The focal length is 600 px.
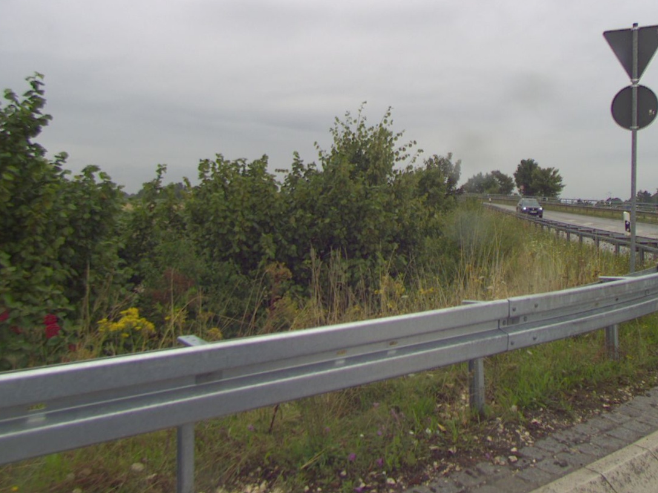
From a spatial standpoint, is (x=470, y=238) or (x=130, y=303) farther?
(x=470, y=238)

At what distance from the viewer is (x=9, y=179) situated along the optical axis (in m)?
5.87

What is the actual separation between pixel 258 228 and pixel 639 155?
17.2ft

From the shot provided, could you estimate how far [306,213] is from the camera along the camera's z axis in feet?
27.2

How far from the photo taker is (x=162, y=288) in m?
7.24

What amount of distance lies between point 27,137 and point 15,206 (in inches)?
39.5

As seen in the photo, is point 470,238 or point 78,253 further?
point 470,238

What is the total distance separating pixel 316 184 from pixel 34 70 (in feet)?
16.5

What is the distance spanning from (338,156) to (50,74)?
4983mm

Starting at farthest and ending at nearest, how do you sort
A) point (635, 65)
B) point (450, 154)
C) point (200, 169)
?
point (450, 154) > point (200, 169) > point (635, 65)

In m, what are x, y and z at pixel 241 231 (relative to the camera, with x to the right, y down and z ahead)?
(-1.18, -0.20, 8.25)

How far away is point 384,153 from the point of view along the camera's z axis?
32.0ft

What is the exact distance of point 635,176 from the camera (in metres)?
7.81

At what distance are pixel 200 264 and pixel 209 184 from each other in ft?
5.81

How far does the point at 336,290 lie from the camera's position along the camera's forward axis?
8.61 metres

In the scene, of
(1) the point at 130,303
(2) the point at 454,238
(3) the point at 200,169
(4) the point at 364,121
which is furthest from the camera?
(2) the point at 454,238

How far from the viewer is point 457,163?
160ft

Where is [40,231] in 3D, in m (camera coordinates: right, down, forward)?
(-2.76, -0.14, 5.89)

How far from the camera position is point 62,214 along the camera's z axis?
654 centimetres

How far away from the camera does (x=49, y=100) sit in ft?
20.0

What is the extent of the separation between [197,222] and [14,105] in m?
3.42

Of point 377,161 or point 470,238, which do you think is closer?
point 377,161

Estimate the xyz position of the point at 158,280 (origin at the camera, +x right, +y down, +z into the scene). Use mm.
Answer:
(-2119, 400, 7627)
